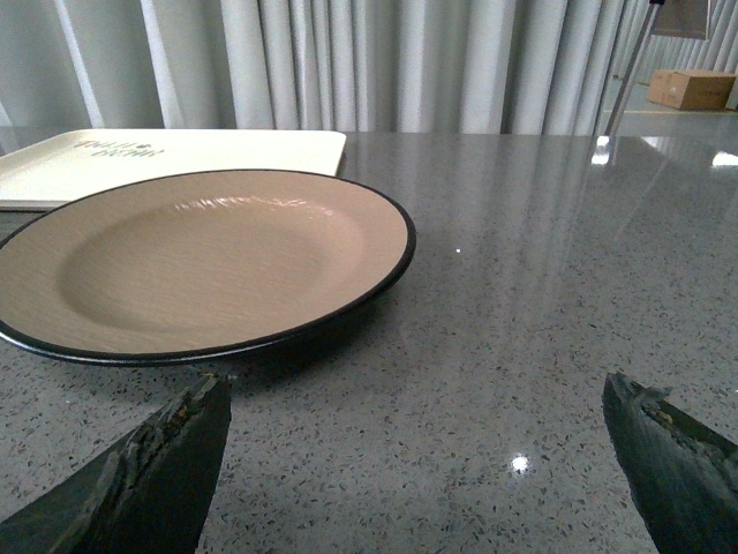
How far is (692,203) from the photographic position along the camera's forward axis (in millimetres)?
440

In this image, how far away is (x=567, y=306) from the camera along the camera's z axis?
284 millimetres

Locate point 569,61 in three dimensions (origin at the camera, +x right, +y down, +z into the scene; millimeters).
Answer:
(280, -310, 639)

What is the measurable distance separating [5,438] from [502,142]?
62.1 centimetres

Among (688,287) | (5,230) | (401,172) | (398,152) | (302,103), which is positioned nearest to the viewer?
(688,287)

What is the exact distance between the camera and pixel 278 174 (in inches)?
13.43

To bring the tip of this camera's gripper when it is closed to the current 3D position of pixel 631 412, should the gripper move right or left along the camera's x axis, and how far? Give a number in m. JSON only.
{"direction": "right", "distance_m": 0.044}

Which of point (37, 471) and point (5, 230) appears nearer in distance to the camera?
point (37, 471)

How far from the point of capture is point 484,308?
28.1 centimetres

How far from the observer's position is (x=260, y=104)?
0.664 m

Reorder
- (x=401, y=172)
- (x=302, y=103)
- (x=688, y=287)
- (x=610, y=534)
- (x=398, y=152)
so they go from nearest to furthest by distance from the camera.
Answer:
(x=610, y=534)
(x=688, y=287)
(x=401, y=172)
(x=398, y=152)
(x=302, y=103)

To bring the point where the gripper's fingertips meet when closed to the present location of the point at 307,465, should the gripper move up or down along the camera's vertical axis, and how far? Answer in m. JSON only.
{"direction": "down", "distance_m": 0.050}

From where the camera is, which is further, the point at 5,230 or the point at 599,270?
the point at 5,230

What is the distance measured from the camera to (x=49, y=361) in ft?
0.776

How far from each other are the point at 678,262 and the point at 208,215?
34.5 cm

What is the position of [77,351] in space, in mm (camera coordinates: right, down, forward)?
(-105, 25, 165)

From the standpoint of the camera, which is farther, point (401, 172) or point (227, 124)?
point (227, 124)

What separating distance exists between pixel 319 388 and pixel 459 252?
6.85 inches

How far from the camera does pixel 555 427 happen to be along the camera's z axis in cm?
20.0

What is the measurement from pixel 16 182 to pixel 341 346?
440 mm

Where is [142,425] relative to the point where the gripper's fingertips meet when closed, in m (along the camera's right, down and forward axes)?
(-0.048, 0.003, -0.020)

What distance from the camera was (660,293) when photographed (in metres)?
0.298

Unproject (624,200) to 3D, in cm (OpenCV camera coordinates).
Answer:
(25.2, -8.1, 45.0)

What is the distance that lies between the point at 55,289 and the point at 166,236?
3.60 inches

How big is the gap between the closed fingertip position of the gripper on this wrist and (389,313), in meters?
0.175

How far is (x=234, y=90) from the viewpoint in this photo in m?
0.664

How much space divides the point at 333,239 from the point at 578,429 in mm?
177
